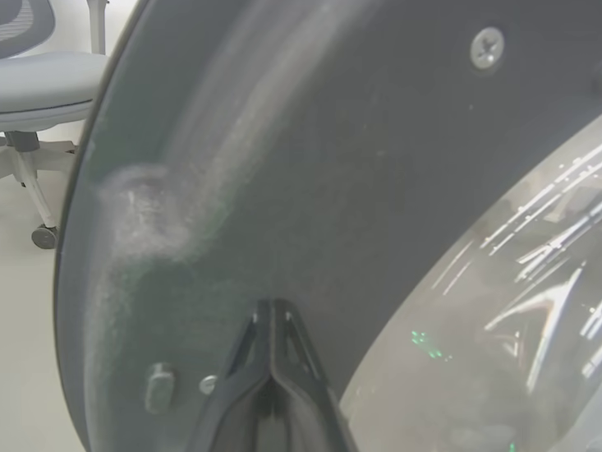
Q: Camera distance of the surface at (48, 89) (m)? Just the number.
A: 0.816
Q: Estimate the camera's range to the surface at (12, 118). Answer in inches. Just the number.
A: 31.5
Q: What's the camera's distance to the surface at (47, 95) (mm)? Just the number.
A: 817
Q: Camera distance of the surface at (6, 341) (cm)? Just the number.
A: 68.3
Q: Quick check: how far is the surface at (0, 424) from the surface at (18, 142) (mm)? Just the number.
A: 638
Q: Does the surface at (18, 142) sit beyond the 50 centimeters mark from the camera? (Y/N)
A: Y
